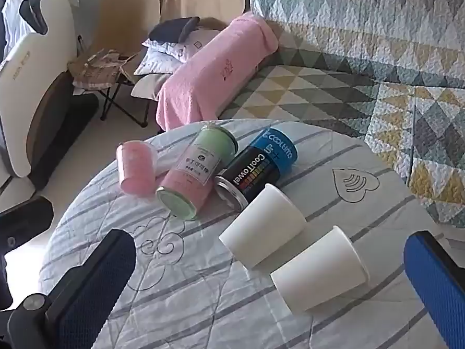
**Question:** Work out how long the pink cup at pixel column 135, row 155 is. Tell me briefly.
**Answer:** Best guess, 86 millimetres.

